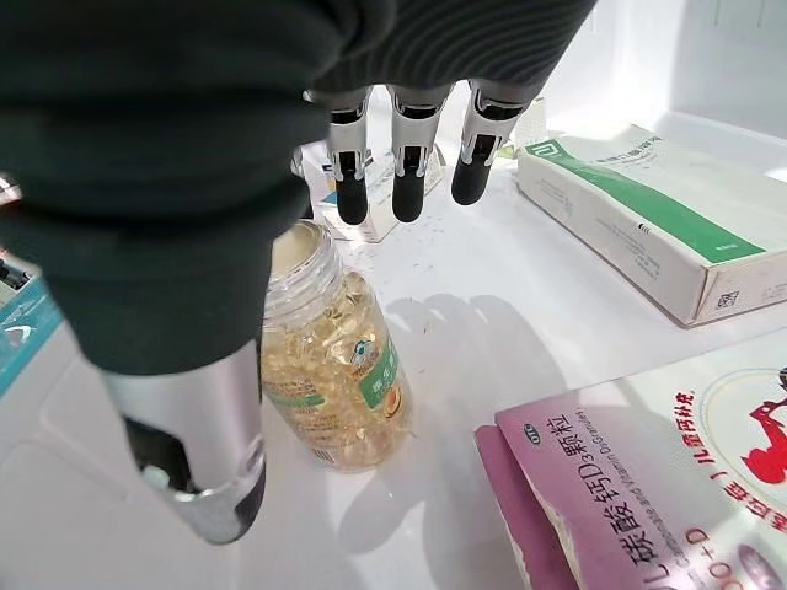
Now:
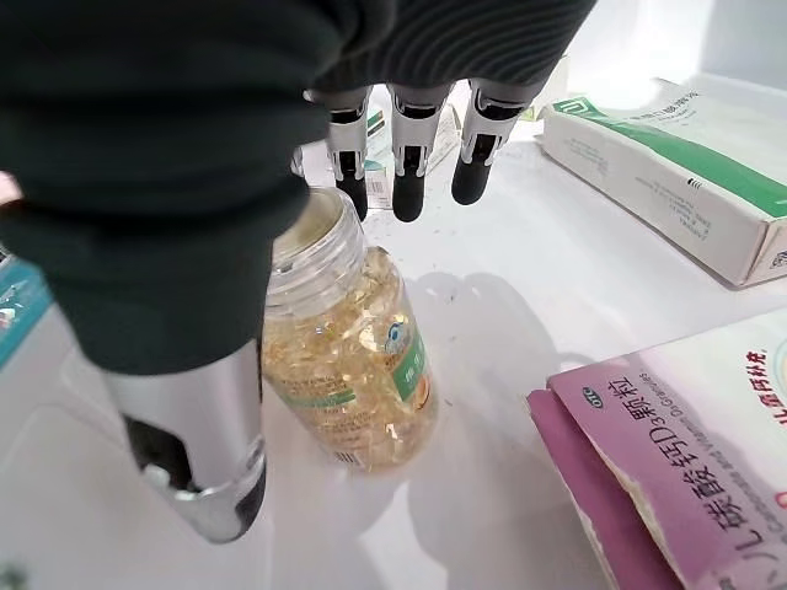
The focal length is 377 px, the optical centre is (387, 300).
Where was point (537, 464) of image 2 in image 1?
[489, 495]
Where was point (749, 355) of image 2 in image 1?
[678, 396]
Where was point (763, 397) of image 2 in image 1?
[685, 437]
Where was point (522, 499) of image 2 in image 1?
[472, 530]
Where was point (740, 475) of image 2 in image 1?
[656, 511]
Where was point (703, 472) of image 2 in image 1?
[622, 508]
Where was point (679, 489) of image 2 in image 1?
[599, 524]
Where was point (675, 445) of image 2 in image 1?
[600, 481]
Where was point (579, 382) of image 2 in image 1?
[522, 419]
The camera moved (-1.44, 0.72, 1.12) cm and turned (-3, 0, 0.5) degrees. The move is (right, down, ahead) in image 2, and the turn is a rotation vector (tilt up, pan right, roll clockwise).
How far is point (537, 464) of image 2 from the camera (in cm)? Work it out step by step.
Same point in image 1: (489, 495)
Lens distortion: small
With the camera's turn undone = (489, 495) rotated by (3, 0, -0.5) degrees = (488, 470)
Parallax in x = 488 − 537 = -49 px
Pixels from centre = 488 − 387 = 101 px
Depth = (focal length × move right − pixels from centre × move ahead) / parallax = (377 × (-1.44) − 101 × 1.12) / (-49) = (-542.88 − 113.12) / (-49) = -656 / (-49) = 13.4 cm
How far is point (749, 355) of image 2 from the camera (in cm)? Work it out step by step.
Same point in image 1: (678, 396)
Lens distortion: small
With the camera's turn undone = (678, 396) rotated by (3, 0, -0.5) degrees = (675, 373)
Parallax in x = 675 − 749 = -74 px
Pixels from centre = 675 − 387 = 288 px
Depth = (focal length × move right − pixels from centre × move ahead) / parallax = (377 × (-1.44) − 288 × 1.12) / (-74) = (-542.88 − 322.56) / (-74) = -865.44 / (-74) = 11.7 cm
